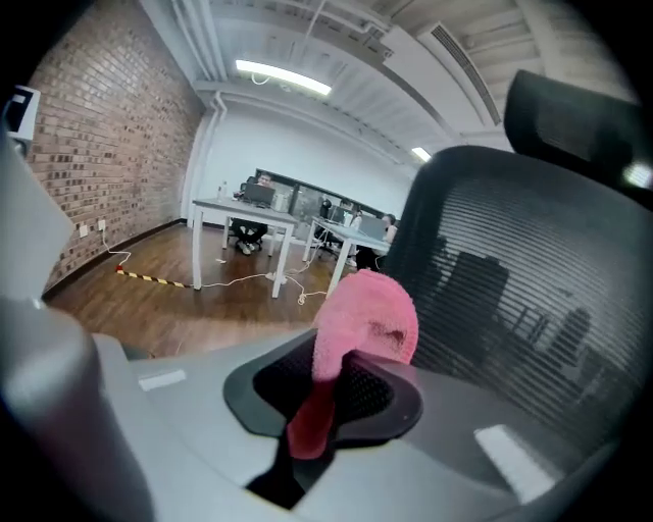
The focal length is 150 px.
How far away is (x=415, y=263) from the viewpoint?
118mm

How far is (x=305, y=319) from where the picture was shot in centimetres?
122.6

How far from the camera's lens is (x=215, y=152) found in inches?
84.02

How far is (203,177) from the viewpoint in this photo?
7.294 ft

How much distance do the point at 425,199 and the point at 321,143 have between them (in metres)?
3.43

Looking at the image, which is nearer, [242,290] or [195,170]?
[242,290]

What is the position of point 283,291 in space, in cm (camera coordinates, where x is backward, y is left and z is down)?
(-151.5, 45.4, 35.0)

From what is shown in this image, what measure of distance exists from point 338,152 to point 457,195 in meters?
3.50

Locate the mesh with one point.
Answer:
(510, 265)

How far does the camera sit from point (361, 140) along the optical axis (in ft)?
8.28

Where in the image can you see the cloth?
[363, 320]

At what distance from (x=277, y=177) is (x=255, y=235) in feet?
4.52

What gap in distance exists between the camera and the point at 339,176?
3095mm

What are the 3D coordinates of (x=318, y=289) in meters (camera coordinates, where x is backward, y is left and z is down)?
(-1.776, 0.104, 0.379)

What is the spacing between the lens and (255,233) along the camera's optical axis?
7.144ft

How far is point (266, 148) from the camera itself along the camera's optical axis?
8.028 ft

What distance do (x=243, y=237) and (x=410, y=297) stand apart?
2.40 meters

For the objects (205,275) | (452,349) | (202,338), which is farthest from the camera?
(205,275)

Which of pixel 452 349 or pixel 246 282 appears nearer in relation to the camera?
pixel 452 349
